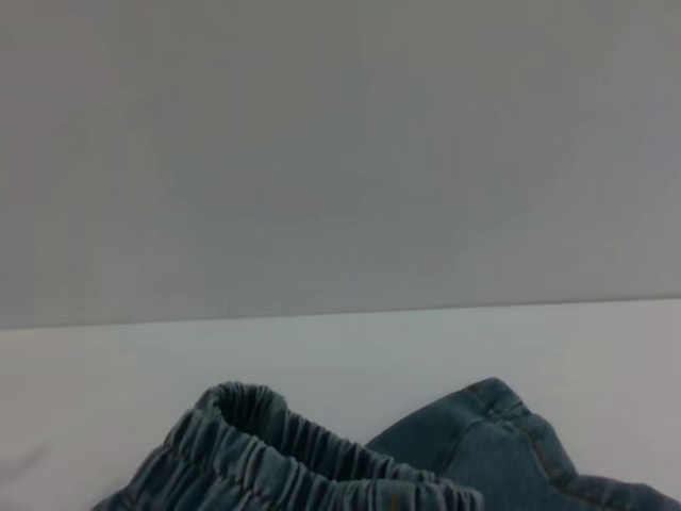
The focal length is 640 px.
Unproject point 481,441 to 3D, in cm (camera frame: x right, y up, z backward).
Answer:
(5.9, -8.1, -28.4)

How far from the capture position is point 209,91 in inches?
13.87

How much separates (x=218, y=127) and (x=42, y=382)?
204 millimetres

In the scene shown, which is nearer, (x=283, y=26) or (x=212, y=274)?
(x=283, y=26)

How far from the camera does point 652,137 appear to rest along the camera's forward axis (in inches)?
13.28

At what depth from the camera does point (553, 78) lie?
327 millimetres

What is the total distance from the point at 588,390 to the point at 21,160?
35.0 centimetres

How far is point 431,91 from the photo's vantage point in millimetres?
338

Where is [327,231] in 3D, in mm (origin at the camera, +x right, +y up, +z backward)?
(-13, 16, -396)

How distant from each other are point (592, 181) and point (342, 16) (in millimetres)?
161

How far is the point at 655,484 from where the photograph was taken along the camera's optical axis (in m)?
0.28

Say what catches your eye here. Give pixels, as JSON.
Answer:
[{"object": "gathered waist", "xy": [319, 458]}]

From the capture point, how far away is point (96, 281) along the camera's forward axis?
1.455 feet

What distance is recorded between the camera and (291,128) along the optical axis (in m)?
0.36

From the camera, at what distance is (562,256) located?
0.39m

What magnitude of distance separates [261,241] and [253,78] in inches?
4.14
